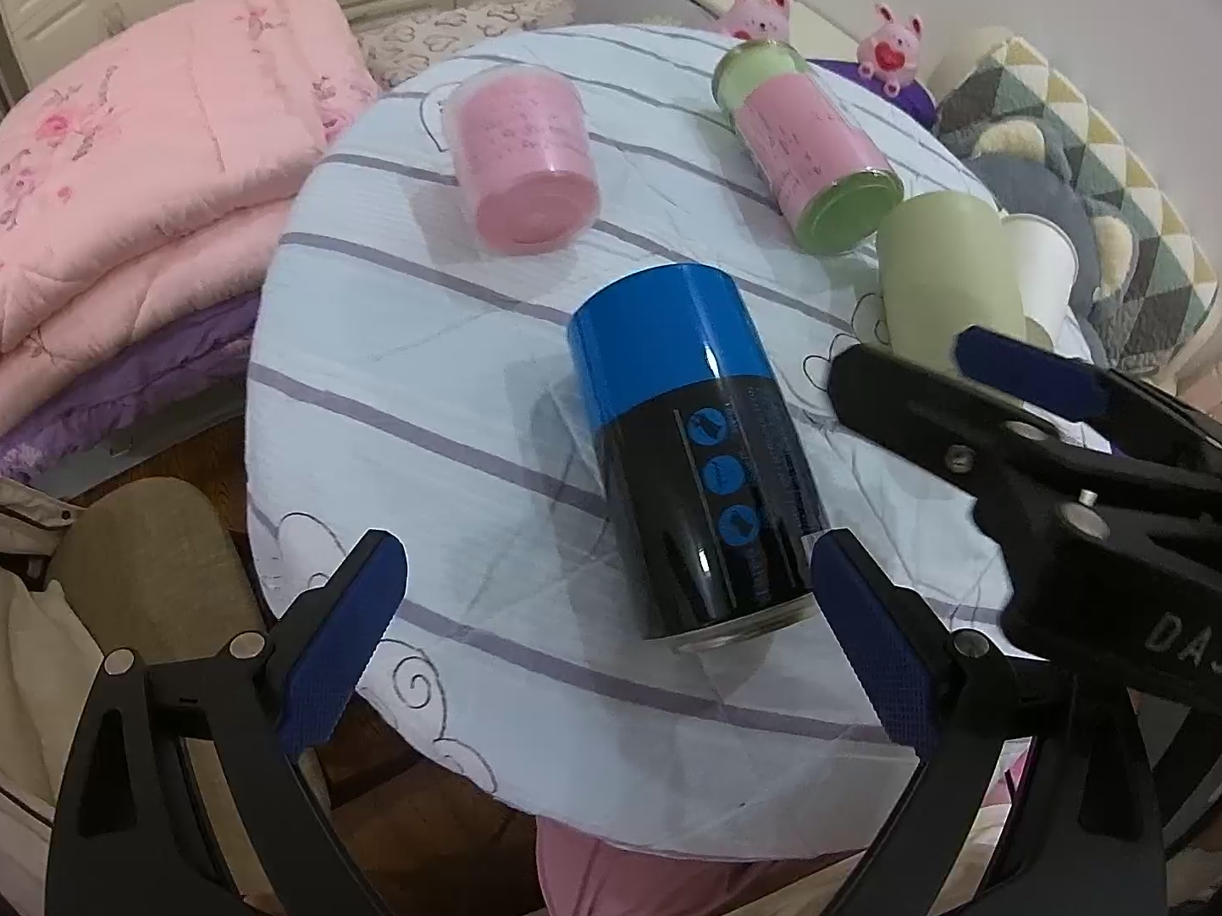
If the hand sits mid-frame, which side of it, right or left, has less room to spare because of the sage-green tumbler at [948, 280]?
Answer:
Right.
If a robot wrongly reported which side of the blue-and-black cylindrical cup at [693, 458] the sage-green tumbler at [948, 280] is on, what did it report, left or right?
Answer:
Left.
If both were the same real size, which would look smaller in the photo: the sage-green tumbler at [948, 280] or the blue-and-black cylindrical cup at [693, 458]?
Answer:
The sage-green tumbler.
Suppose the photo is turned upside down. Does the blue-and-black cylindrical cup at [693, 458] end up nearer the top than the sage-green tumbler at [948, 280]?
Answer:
Yes.
